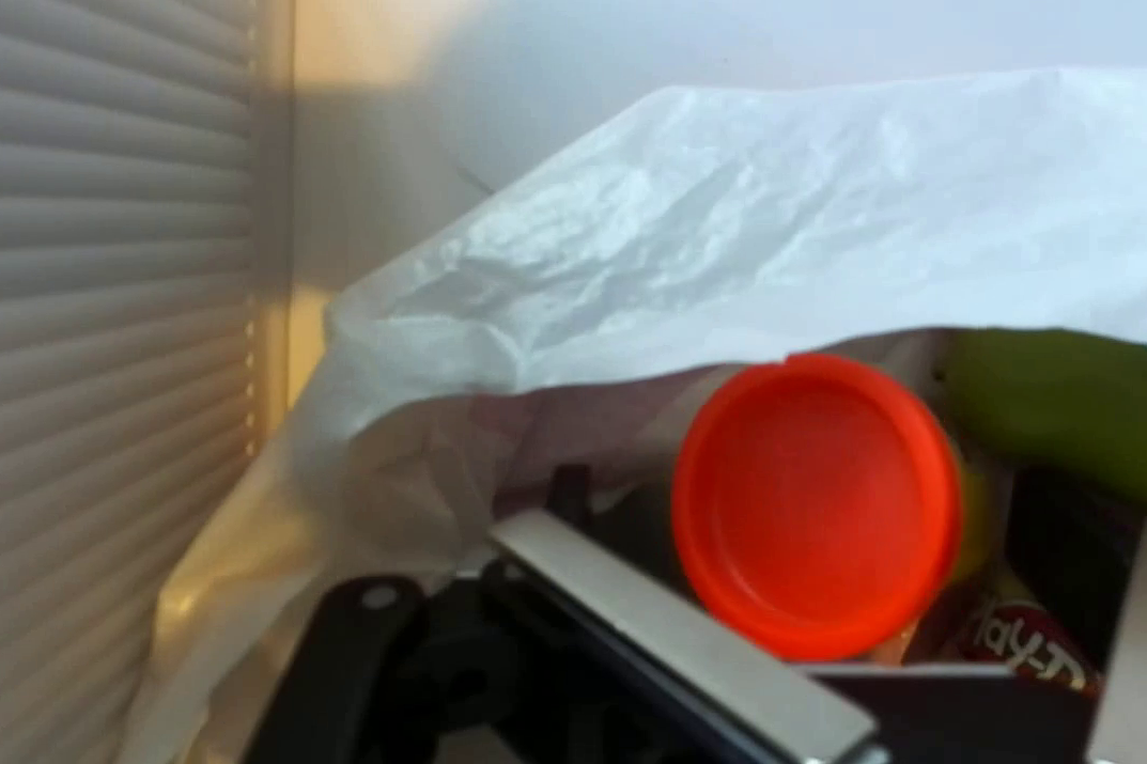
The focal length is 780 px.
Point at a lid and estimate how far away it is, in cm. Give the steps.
Pixel: (817, 493)
Opposite edges: (672, 507), (959, 507)
Span in pixels = 959 - 672 = 287 px
Actual span ≈ 4.4 cm
Distance from the camera = focal length × actual span / span in pixels = 780 × 4.4 / 287 = 12.0 cm
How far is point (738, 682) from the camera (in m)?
0.08
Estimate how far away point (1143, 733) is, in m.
0.07
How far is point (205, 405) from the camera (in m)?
0.15
